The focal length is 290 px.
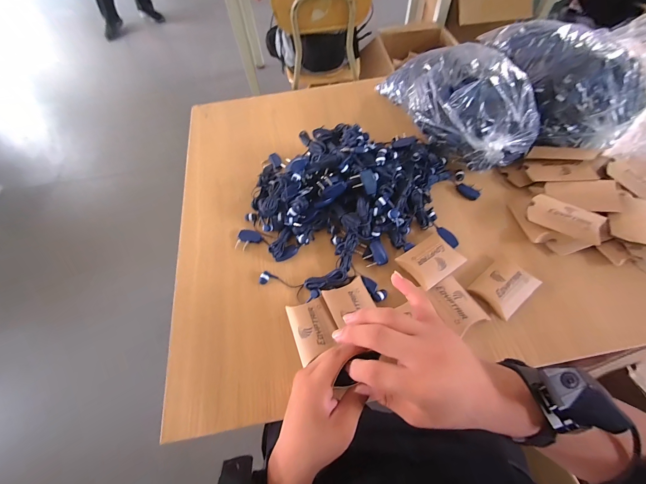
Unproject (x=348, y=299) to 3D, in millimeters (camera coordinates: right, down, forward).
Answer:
(32, 71, 353)

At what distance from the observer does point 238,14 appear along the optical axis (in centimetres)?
138.3

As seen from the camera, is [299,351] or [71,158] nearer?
[299,351]

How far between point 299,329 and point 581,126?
52.5 cm

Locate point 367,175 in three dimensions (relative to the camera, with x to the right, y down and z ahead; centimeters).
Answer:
(6.1, -9.2, 39.5)

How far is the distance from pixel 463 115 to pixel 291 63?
1141mm

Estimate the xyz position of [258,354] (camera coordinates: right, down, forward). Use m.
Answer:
(-0.078, 0.136, 0.346)

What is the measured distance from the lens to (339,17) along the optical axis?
1052mm

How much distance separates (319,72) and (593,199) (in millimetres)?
1229

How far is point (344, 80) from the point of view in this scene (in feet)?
4.44

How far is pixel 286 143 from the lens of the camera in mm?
541

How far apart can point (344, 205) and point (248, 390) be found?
0.27 m

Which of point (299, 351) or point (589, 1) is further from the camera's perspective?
point (589, 1)

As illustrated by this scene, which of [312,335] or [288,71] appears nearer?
[312,335]

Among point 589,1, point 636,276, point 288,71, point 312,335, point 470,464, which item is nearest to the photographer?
point 312,335

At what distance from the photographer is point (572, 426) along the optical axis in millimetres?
222

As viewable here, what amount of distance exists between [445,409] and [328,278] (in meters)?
0.20

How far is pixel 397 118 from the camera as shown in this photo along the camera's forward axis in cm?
55.6

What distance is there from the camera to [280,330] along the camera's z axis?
0.36m

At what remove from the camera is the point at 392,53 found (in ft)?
4.96

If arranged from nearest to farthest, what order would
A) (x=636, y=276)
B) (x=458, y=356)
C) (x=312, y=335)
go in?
(x=458, y=356) < (x=312, y=335) < (x=636, y=276)

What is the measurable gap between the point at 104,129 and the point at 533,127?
2.31m

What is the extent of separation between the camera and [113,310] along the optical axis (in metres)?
1.22
